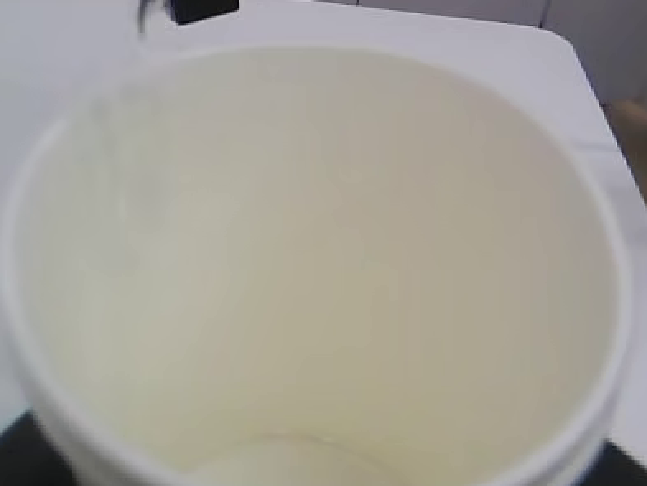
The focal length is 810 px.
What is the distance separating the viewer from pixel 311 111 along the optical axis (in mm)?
114

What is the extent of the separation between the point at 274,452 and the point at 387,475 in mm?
21

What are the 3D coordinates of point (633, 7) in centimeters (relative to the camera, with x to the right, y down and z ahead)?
(64.5, -49.3, 172.5)

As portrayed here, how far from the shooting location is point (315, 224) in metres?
0.12

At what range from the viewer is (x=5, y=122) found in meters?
0.38

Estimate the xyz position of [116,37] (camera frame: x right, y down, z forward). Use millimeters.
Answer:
(-122, -121, 467)

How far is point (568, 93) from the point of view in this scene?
48.1 cm

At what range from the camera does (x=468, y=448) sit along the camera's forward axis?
0.405 feet

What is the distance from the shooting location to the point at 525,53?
1.720ft

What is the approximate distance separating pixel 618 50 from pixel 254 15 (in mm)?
1464

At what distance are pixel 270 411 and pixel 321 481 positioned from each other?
0.01 metres

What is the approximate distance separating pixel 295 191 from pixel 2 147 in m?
0.28

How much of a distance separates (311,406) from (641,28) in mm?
1807

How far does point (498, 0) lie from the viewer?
68.61 inches

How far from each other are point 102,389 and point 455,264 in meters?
0.05

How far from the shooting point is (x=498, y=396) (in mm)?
112

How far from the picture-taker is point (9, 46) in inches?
17.28

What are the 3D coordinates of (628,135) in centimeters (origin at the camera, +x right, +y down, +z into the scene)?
(66.3, -23.5, 180.9)
